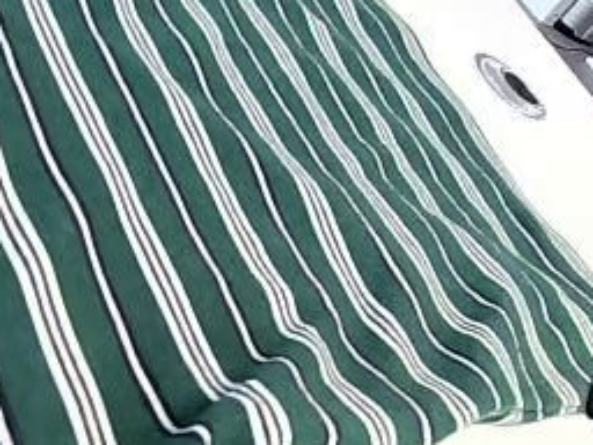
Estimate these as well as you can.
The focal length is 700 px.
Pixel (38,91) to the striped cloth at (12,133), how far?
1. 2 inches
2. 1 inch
2
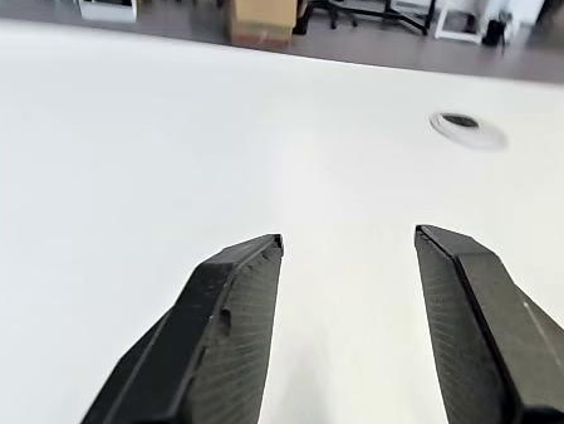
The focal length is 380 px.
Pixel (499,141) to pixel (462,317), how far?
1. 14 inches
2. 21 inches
1
